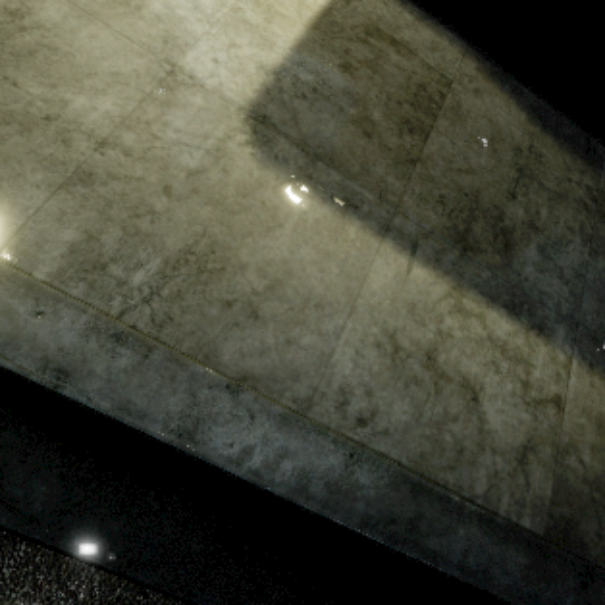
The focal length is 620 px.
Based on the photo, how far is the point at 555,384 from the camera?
10.1ft

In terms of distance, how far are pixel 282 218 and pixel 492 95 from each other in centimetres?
197

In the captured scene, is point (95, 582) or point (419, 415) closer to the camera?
point (95, 582)

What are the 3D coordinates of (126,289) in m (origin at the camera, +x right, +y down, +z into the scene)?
(-0.65, -0.05, 2.54)

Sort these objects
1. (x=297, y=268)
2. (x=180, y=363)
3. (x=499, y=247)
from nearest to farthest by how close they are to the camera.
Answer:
1. (x=180, y=363)
2. (x=297, y=268)
3. (x=499, y=247)

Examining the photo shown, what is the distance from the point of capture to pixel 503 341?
3079 millimetres

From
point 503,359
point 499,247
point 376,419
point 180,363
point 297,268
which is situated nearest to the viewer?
point 180,363

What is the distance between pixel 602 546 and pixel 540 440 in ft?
1.89

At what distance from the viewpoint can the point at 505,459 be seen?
109 inches

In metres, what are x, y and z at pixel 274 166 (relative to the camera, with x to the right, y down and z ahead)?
(-0.11, -0.65, 3.05)

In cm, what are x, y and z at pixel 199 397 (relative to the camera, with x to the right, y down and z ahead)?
(-36, 36, 241)

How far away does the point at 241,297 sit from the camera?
8.81ft

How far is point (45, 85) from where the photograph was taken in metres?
2.82

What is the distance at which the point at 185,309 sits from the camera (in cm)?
258

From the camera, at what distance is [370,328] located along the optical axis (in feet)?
9.31

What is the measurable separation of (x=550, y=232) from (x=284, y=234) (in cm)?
174

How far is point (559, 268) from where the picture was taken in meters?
3.48

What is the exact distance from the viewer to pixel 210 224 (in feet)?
9.16

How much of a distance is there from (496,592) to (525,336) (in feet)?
4.28

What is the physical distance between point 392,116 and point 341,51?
48cm

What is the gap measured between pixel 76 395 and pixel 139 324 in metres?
0.35

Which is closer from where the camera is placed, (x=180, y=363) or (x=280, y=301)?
(x=180, y=363)

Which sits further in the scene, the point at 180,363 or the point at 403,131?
the point at 403,131
